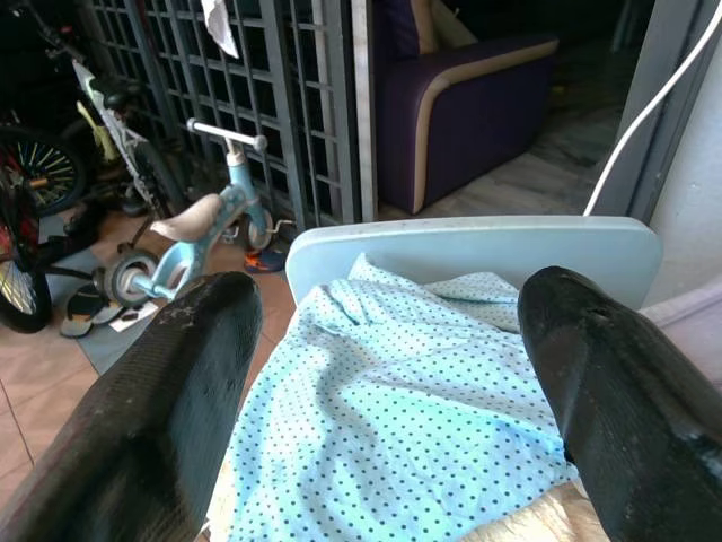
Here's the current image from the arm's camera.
Q: Let me know the depth of the spot at pixel [678, 104]. Round it.
A: 26 in
Q: Need depth of the spot at pixel [426, 324] from the camera. Round it.
A: 15 in
Q: Compare the depth of the spot at pixel [364, 128] and the spot at pixel [624, 331]. Which is farther?
A: The spot at pixel [364, 128]
Q: How far away from the viewer does the spot at pixel [304, 139] sit? Round it.
A: 52 in
Q: For this image, is the spot at pixel [355, 145] less than 90 in away from the camera?
A: Yes
Q: how far away is the spot at pixel [656, 64] from the camera in this shot
Round it.
A: 26 in
